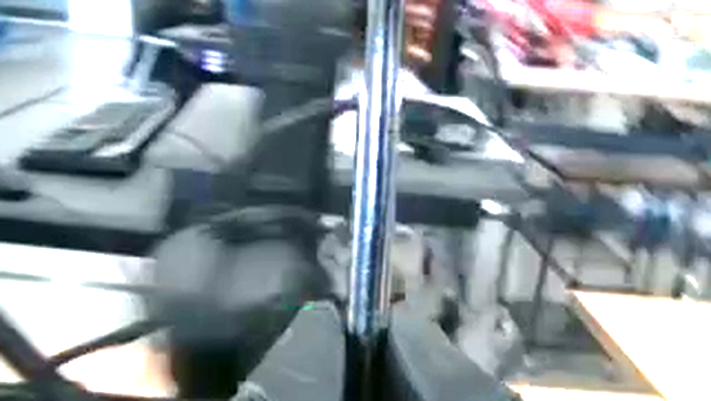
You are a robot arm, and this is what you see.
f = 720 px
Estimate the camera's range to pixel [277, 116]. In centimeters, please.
Approx. 39 cm.
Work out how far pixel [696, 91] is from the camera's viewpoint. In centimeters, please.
Approx. 249 cm.
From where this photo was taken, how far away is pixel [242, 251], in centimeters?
Approx. 31 cm.
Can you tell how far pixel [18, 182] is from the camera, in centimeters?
Approx. 89 cm.
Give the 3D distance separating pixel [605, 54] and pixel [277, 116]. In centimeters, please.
Approx. 239 cm.
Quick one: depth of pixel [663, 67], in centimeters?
Approx. 258 cm.
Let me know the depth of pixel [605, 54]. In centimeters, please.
Approx. 256 cm.
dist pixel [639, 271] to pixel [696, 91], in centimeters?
Approx. 76 cm.
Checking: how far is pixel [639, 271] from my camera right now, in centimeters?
Approx. 289 cm.
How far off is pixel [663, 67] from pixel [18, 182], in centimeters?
Approx. 229 cm.
